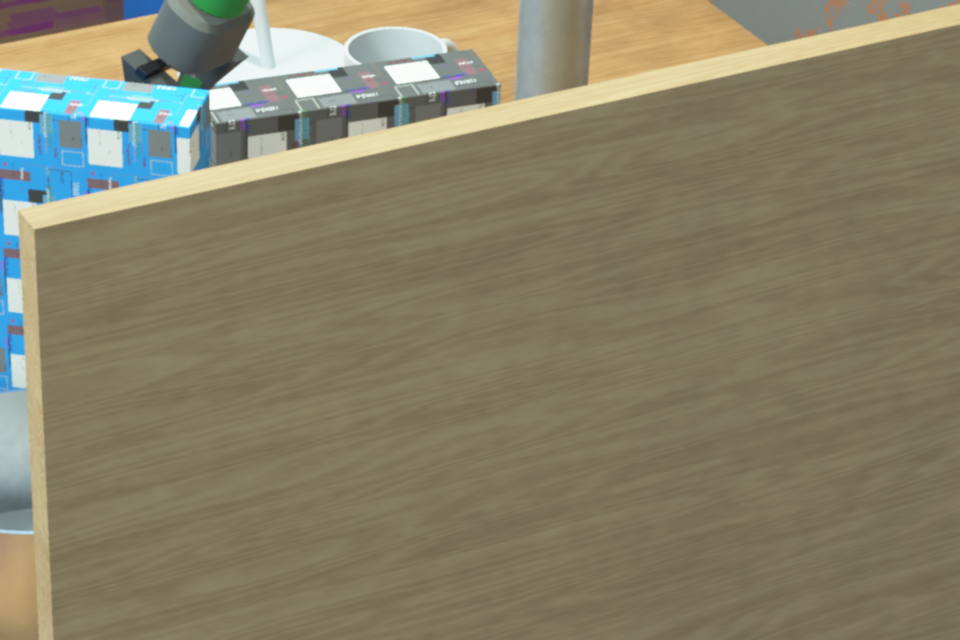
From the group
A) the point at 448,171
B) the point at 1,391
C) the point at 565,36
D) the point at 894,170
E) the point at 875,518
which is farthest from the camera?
the point at 1,391

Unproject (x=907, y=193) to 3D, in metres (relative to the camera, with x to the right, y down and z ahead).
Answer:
(0.223, -0.066, 1.719)

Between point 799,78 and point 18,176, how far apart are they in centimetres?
62.7

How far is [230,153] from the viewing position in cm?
236.2

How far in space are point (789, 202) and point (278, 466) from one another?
0.978 ft

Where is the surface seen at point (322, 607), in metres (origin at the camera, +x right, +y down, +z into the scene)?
(-0.079, 0.144, 1.658)

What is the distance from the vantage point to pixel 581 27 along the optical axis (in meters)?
1.995

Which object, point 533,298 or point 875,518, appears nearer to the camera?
point 533,298

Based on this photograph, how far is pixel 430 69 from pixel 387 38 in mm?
232

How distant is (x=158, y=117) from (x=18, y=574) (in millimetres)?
295

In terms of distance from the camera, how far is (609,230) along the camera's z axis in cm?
163.3

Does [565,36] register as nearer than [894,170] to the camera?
No

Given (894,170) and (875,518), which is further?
(875,518)

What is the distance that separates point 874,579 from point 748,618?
8.3 cm

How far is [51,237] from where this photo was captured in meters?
1.477

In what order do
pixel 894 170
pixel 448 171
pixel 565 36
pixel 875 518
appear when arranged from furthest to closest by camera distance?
pixel 565 36
pixel 875 518
pixel 894 170
pixel 448 171

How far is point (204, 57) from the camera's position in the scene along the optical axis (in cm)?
212.7

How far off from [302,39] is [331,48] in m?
0.030

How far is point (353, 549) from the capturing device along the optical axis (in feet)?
5.414

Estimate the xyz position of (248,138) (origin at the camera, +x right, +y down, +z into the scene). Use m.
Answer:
(-0.166, -0.130, 2.361)

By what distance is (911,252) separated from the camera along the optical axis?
174.1 centimetres

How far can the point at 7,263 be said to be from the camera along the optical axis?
211.6 cm

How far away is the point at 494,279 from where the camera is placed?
5.288ft
